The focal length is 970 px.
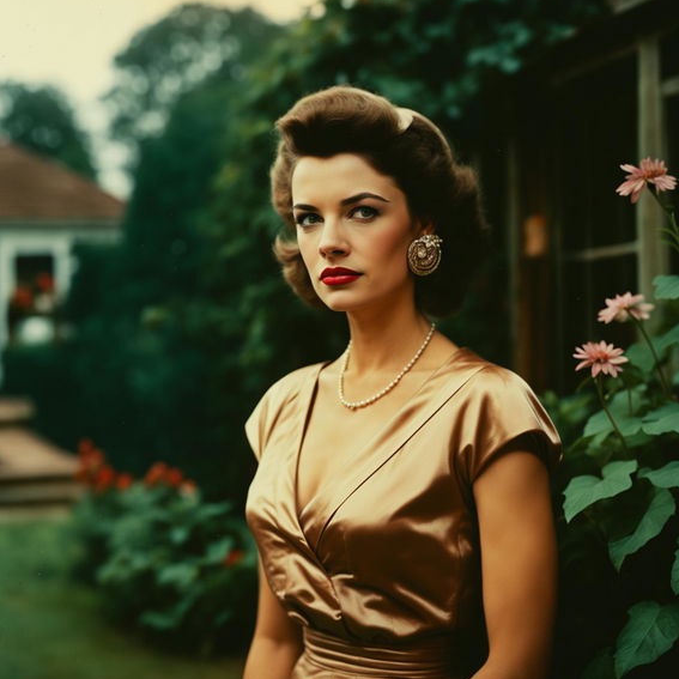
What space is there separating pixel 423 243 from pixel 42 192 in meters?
15.4

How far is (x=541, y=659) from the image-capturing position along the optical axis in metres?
1.73

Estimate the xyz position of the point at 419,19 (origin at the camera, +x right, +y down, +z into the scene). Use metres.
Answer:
(0.34, -1.35, 4.06)

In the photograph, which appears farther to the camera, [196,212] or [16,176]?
[16,176]

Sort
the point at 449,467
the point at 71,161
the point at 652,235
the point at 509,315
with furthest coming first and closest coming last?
the point at 71,161 > the point at 509,315 > the point at 652,235 > the point at 449,467

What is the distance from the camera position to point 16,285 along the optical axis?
15.5 meters

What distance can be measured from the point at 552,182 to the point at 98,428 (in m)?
7.53

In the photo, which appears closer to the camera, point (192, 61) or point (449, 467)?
point (449, 467)

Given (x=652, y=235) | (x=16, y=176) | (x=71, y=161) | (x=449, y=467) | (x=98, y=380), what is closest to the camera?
(x=449, y=467)

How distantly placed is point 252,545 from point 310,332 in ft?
3.60

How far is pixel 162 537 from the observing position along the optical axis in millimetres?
5421

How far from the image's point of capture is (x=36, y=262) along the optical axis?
53.0ft

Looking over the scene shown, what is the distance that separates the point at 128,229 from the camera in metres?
9.67

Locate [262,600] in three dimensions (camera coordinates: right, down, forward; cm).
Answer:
(-17, 57, 213)

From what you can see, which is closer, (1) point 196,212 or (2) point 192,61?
(1) point 196,212

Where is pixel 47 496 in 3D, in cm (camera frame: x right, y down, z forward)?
(-275, 147, 916)

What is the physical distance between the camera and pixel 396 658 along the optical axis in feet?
6.11

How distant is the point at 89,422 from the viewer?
11.0 meters

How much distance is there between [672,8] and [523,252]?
1269 mm

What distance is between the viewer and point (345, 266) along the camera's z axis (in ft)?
6.25

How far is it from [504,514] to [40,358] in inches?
471

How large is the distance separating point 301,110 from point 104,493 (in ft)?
16.3

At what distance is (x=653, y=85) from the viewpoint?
11.4 ft
